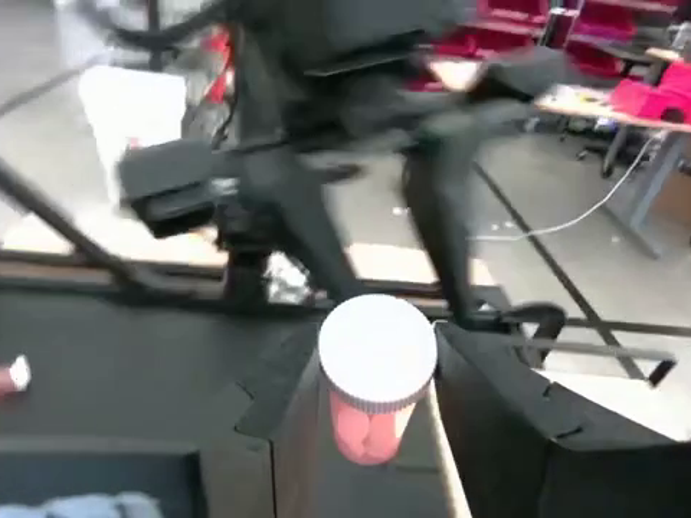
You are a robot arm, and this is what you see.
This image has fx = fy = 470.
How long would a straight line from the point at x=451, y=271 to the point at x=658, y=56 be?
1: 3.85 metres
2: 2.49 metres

1

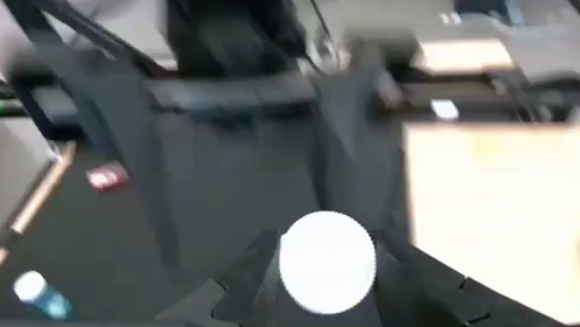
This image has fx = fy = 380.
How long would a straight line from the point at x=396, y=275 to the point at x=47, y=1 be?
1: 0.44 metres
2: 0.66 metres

2

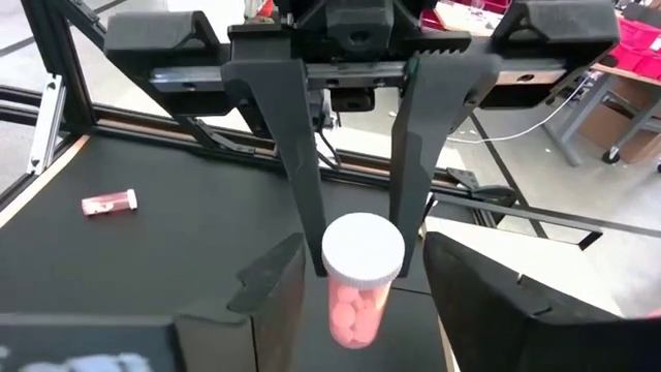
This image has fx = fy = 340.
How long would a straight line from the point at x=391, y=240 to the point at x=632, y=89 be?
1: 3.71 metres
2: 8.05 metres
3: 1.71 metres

1

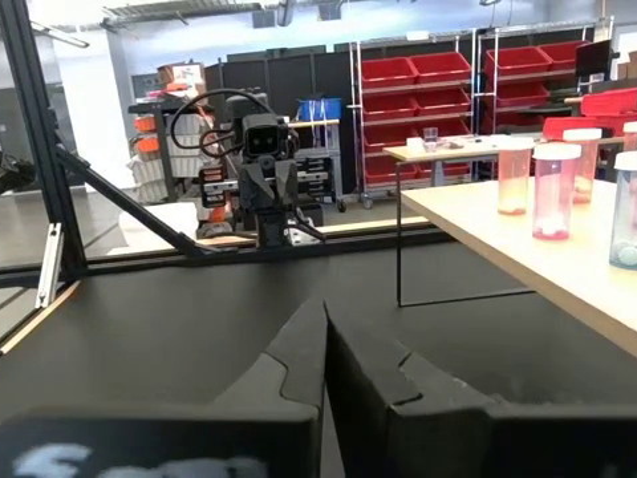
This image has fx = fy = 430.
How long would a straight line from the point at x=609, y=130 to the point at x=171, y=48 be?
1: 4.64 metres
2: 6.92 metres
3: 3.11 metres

1

